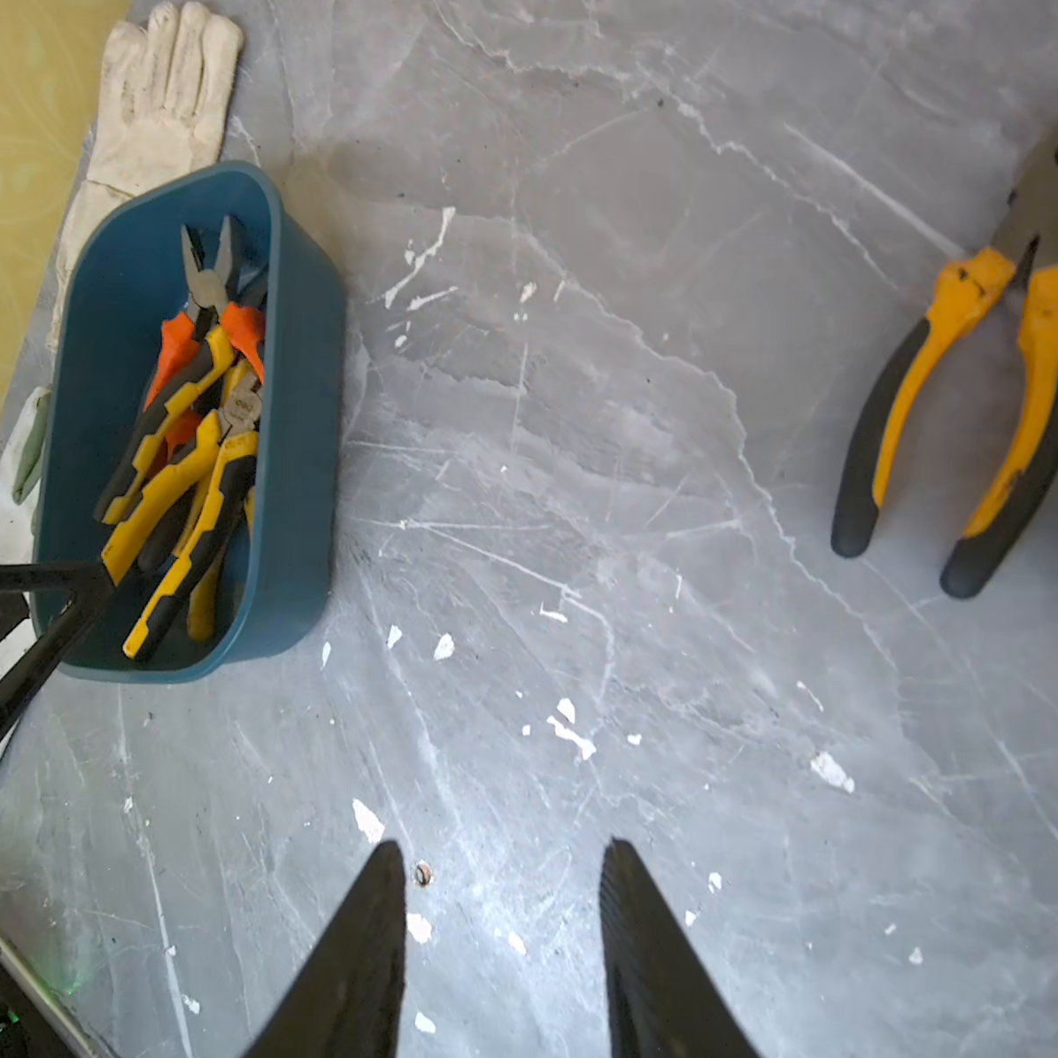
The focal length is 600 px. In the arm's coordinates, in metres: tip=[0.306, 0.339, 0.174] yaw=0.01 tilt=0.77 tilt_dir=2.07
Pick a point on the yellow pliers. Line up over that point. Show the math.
Yellow pliers: pixel (1035, 241)
Spot straight below the gripper: (662, 746)
Error right in the image ≈ 0.137 m
Error up in the image ≈ 0.166 m
Image right, in the arm's axes = (cos(yaw), sin(yaw)) = (cos(0.01), sin(0.01)) = (1.000, 0.010)
Image up, in the arm's axes = (-sin(yaw), cos(yaw)) = (-0.010, 1.000)
Move = error right * image right + error up * image up = 0.137 * (1.000, 0.010) + 0.166 * (-0.010, 1.000) = (0.135, 0.167) m
Goal = tip + move = (0.306, 0.339) + (0.135, 0.167) = (0.441, 0.506) m
Distance to move = sqrt(0.135^2 + 0.167^2) = 0.215 m
Lined up before moving (within 0.02 m)? 0.215 >= 0.02, so no
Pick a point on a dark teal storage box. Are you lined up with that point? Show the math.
Dark teal storage box: pixel (127, 281)
Spot straight below the gripper: (662, 746)
Error right in the image ≈ -0.284 m
Error up in the image ≈ 0.234 m
Image right, in the arm's axes = (cos(yaw), sin(yaw)) = (cos(0.01), sin(0.01)) = (1.000, 0.010)
Image up, in the arm's axes = (-sin(yaw), cos(yaw)) = (-0.010, 1.000)
Move = error right * image right + error up * image up = -0.284 * (1.000, 0.010) + 0.234 * (-0.010, 1.000) = (-0.286, 0.231) m
Goal = tip + move = (0.306, 0.339) + (-0.286, 0.231) = (0.020, 0.570) m
Distance to move = sqrt((-0.286)^2 + 0.231^2) = 0.368 m
Lined up (within 0.02 m)? 0.368 >= 0.02, so no
